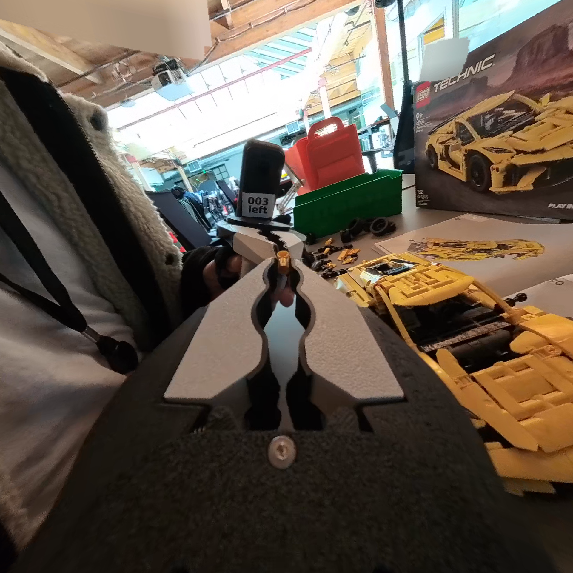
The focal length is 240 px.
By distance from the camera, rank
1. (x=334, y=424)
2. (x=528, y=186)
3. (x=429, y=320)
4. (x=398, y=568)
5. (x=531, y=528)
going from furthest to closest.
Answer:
(x=528, y=186)
(x=429, y=320)
(x=531, y=528)
(x=334, y=424)
(x=398, y=568)

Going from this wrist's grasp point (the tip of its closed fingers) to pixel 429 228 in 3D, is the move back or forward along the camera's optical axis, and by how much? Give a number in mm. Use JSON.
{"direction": "forward", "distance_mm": 323}

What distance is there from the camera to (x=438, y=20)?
4341mm

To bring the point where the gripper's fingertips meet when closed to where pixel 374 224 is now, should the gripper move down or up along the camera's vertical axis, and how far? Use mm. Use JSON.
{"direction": "up", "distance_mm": 127}

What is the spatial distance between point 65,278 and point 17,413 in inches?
4.12

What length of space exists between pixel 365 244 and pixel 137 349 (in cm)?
45.3

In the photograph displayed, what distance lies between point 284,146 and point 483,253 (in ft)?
16.562

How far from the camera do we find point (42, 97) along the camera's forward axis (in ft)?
0.579

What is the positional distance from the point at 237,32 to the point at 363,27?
252.9cm

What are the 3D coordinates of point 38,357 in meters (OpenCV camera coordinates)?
(-0.173, 0.050, 0.168)

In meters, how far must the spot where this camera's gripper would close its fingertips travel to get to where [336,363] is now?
0.090

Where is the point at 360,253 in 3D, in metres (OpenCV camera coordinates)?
(0.152, -0.068, 0.492)

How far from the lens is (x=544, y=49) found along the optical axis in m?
0.312

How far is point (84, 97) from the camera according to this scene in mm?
4149

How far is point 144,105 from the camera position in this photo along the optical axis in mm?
4642

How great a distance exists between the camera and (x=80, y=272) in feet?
0.731

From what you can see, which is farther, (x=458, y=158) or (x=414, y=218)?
(x=414, y=218)

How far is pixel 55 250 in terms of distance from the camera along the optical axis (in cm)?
19.9

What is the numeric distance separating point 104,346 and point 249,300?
198mm

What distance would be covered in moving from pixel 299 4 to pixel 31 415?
19.873ft

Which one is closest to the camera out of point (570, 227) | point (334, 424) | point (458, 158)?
point (334, 424)

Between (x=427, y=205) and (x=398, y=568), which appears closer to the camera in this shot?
(x=398, y=568)

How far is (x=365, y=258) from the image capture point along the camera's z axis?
46.3cm

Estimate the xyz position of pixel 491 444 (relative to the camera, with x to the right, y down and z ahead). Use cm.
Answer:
(11.0, 8.5, 12.9)

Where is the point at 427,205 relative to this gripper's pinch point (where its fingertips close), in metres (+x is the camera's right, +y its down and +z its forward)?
(0.343, -0.182, 0.433)

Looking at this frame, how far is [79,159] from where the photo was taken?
20.0 centimetres

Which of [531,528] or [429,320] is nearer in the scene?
[531,528]
